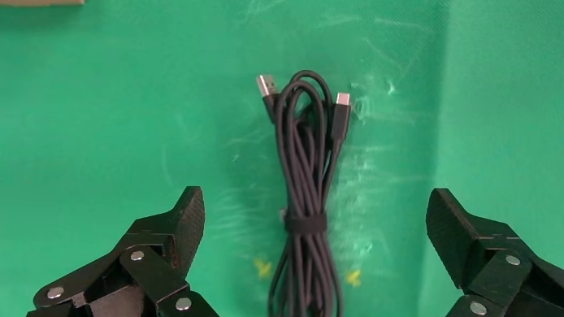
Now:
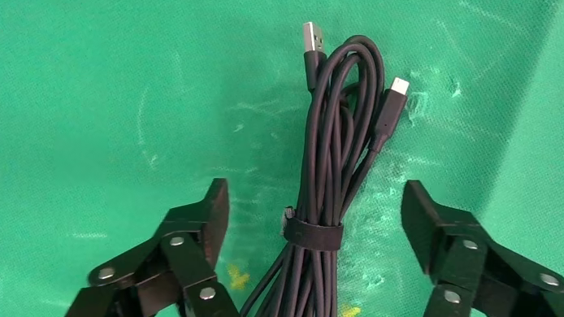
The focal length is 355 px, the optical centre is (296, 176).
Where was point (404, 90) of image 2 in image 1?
[347, 101]
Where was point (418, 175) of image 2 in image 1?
[377, 160]
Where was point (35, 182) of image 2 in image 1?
[104, 230]
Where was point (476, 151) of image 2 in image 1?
[418, 131]
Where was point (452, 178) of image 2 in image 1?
[404, 155]
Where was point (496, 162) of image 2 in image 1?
[435, 135]
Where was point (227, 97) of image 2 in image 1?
[222, 137]
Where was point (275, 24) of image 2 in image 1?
[241, 75]
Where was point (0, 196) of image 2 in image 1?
[83, 245]
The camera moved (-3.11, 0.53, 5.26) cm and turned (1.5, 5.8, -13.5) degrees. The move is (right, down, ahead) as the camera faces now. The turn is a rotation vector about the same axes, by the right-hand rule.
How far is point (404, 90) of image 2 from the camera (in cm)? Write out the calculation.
In image 1: (347, 101)
Lens distortion: small
Corrected for the turn = (347, 101) rotated by (-1.5, -5.8, 13.5) degrees = (326, 121)
Disparity in x = 326 - 404 = -78 px
Pixels from centre = 326 - 296 = 30 px
Depth = (focal length * move right - pixels from centre * move ahead) / disparity = (355 * (-3.11) - 30 * 5.26) / (-78) = (-1104.05 - 157.8) / (-78) = -1261.85 / (-78) = 16.2 cm
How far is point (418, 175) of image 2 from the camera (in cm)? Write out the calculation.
In image 1: (377, 160)
Lens distortion: small
Corrected for the turn = (377, 160) rotated by (-1.5, -5.8, 13.5) degrees = (341, 184)
Disparity in x = 341 - 418 = -77 px
Pixels from centre = 341 - 296 = 45 px
Depth = (focal length * move right - pixels from centre * move ahead) / disparity = (355 * (-3.11) - 45 * 5.26) / (-77) = (-1104.05 - 236.7) / (-77) = -1340.75 / (-77) = 17.4 cm
